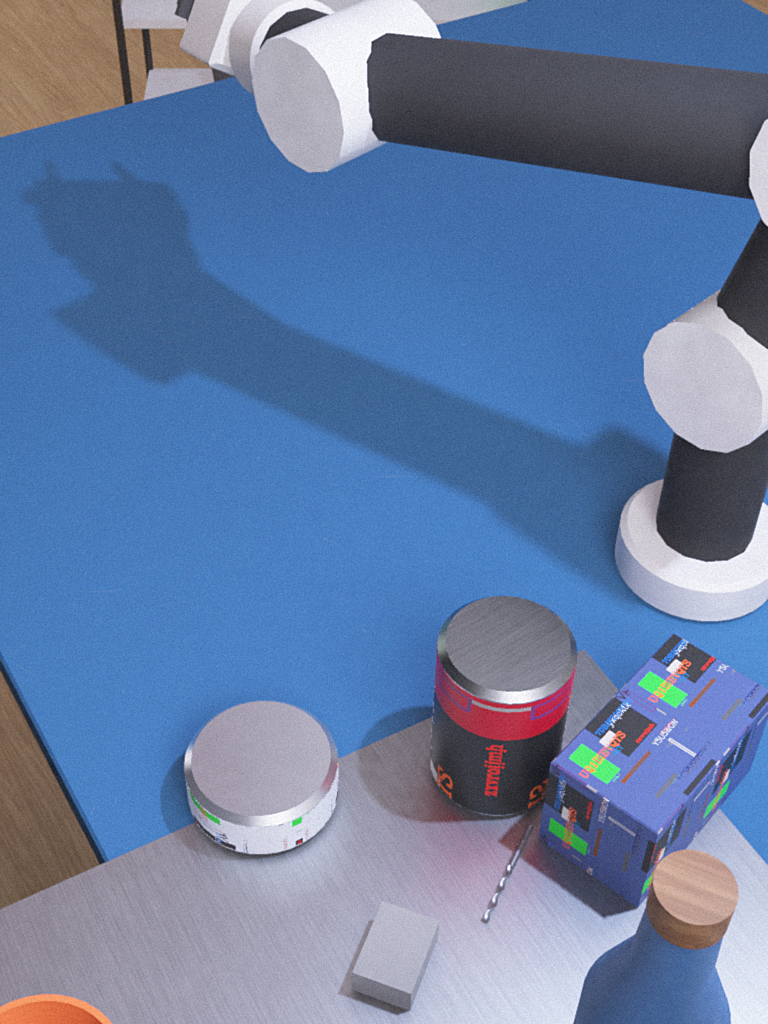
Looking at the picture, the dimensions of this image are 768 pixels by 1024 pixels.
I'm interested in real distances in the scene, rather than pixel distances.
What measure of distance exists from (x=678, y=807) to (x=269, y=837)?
21.7 cm

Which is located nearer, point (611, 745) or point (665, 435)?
point (611, 745)

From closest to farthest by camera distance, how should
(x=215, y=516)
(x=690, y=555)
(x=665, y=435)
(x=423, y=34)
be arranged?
(x=423, y=34) < (x=690, y=555) < (x=215, y=516) < (x=665, y=435)

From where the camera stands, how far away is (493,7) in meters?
2.32

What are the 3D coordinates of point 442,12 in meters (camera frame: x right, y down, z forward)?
(0.098, -0.835, 2.305)

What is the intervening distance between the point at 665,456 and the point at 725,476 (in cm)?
17.6

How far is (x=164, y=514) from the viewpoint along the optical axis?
3.112 feet

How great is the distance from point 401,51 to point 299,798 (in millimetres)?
423

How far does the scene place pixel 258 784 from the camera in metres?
0.75

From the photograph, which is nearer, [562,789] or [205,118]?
[562,789]

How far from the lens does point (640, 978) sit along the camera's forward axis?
0.52 metres

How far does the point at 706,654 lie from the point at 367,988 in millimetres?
259

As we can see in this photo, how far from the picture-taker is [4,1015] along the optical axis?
61.0 centimetres

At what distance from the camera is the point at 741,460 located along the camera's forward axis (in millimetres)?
815

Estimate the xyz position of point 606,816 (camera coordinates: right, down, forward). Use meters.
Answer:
(0.114, 0.157, 0.709)

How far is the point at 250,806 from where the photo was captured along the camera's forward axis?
738 mm

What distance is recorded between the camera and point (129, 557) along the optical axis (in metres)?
0.92
